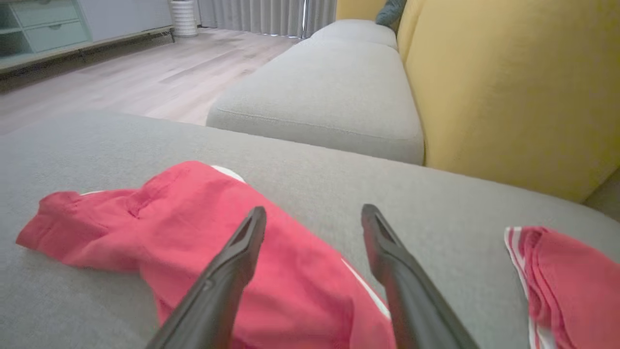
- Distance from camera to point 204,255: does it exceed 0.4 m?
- No.
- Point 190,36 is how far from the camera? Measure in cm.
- 294.4 cm.
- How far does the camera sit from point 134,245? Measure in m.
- 0.165 m.
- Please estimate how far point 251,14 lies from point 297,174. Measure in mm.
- 3886 mm.
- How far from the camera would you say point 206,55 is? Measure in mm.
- 2277 mm.
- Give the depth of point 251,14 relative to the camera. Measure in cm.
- 322.8 cm.
